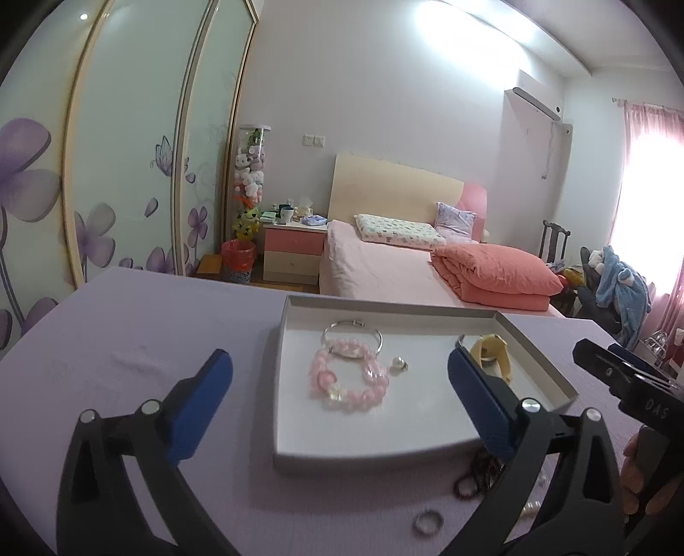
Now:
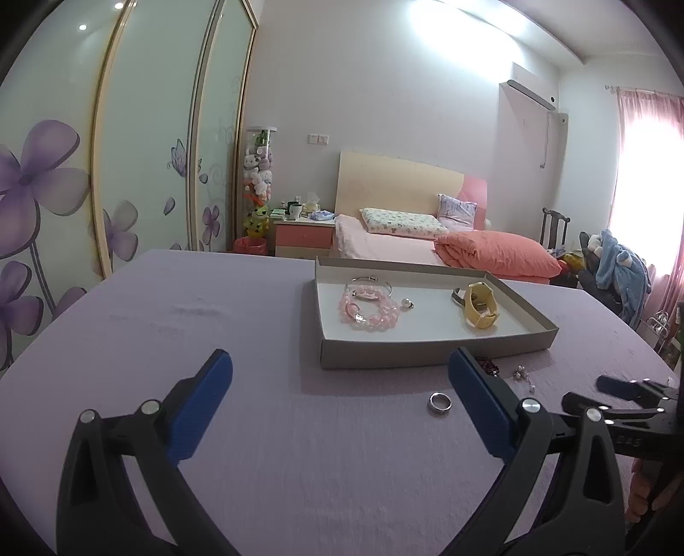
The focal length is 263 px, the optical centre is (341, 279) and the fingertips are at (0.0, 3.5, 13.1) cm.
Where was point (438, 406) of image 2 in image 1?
[426, 526]
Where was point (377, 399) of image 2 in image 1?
[347, 520]
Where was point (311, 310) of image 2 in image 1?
[268, 386]
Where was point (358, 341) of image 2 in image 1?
[324, 457]
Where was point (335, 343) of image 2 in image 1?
[292, 459]
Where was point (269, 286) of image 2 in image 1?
[226, 331]
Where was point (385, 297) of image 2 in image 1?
[372, 356]
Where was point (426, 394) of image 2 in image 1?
[411, 510]
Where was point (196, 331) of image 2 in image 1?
[132, 395]
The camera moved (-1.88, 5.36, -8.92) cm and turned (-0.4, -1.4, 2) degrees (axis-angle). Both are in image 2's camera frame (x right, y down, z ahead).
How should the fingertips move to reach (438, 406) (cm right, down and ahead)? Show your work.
Same point in image 1: (426, 526)
Lens distortion: too large to triangulate
Depth by eye ~ 20.3 cm
Right of the camera ~ 8.7 cm
Down from the camera ~ 11.3 cm
From the fingertips = (right, down, depth) - fingertips = (8.7, 11.3, 20.3) - (0.0, 3.5, 13.1) = (8.7, 7.8, 7.2) cm
Between the fingers? no
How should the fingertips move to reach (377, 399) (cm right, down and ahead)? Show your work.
Same point in image 1: (347, 520)
Lens distortion: too large to triangulate
Depth by eye ~ 20.9 cm
Right of the camera ~ 3.2 cm
Down from the camera ~ 10.3 cm
From the fingertips = (right, down, depth) - fingertips = (3.2, 10.3, 20.9) - (0.0, 3.5, 13.1) = (3.2, 6.8, 7.8) cm
Between the fingers? no
